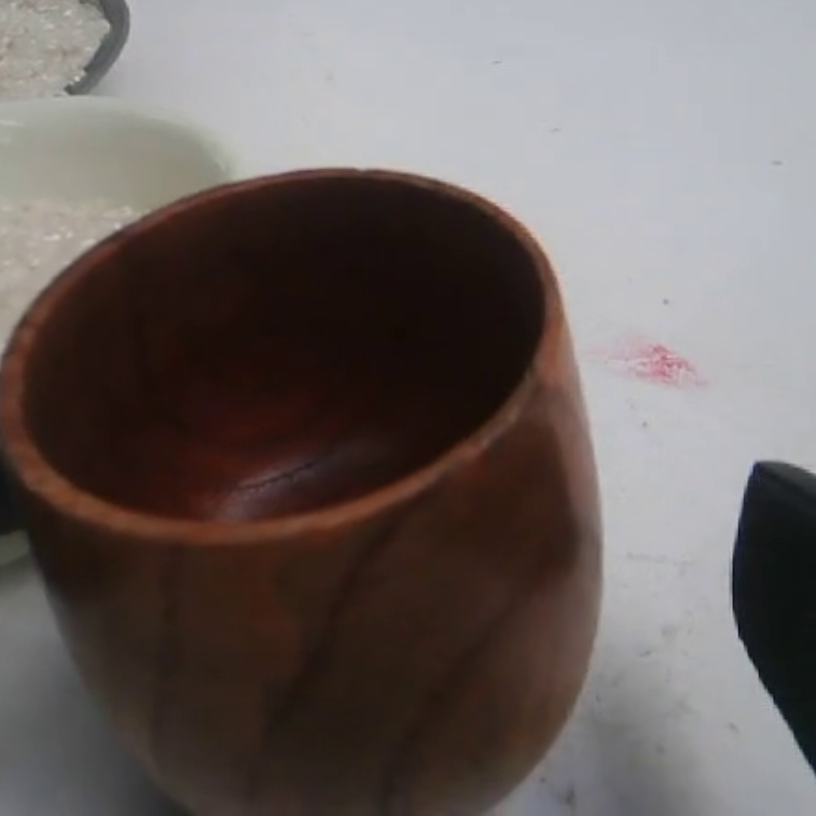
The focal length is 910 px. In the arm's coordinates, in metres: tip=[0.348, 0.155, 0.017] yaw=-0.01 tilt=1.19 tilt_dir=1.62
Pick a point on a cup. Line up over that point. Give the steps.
Cup: pixel (312, 538)
Where the gripper would land: (384, 734)
Offset right in the picture ≈ -0.001 m
Offset up in the picture ≈ -0.017 m, ignoring height (the point only appears above the landing spot because of the viewpoint)
Picture right, in the arm's axes = (cos(yaw), sin(yaw)) = (cos(-0.01), sin(-0.01)) = (1.000, -0.010)
Picture up, in the arm's axes = (-sin(yaw), cos(yaw)) = (0.010, 1.000)
Move = offset right * picture right + offset up * picture up = -0.001 * (1.000, -0.010) + (-0.017) * (0.010, 1.000) = (-0.001, -0.017) m
Target = tip + move = (0.348, 0.155) + (-0.001, -0.017) = (0.347, 0.138) m
Distance to move = sqrt((-0.001)^2 + (-0.017)^2) = 0.017 m
Lined up already (within 0.02 m)? 0.017 < 0.02, so yes
